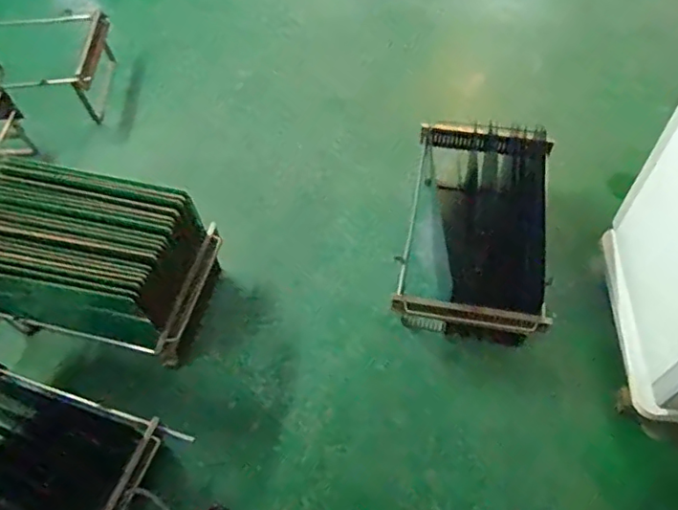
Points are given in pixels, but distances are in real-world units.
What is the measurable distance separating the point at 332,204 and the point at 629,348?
1.05 meters

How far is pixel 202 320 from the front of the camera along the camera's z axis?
5.961 feet

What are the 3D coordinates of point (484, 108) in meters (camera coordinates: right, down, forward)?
(0.672, -0.674, 2.537)

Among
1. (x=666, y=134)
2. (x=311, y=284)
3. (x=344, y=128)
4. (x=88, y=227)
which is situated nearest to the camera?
(x=666, y=134)

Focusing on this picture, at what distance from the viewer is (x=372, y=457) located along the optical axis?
148.6cm

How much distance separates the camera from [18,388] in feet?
5.09

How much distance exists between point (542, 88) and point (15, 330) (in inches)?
95.48

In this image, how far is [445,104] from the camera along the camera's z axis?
98.29 inches

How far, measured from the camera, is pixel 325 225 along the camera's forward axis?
1913 millimetres

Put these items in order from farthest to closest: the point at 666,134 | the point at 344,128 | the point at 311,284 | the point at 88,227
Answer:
1. the point at 344,128
2. the point at 311,284
3. the point at 88,227
4. the point at 666,134

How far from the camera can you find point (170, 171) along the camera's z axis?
7.608 ft

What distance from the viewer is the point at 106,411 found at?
4.826 feet

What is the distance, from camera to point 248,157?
203.7cm

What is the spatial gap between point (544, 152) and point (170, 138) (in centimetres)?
152.9

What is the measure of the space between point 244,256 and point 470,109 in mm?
1297

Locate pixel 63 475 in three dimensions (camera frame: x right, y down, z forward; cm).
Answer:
(-77.6, 62.2, 158.3)

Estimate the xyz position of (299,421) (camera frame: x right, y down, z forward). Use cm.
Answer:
(-10.7, 46.2, 153.2)

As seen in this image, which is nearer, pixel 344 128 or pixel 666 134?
pixel 666 134

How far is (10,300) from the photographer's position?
1731 millimetres

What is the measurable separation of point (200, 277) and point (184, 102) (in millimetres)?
1140

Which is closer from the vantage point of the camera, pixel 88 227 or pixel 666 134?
pixel 666 134

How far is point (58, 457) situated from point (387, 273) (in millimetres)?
1093

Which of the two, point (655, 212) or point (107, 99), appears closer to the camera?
point (655, 212)
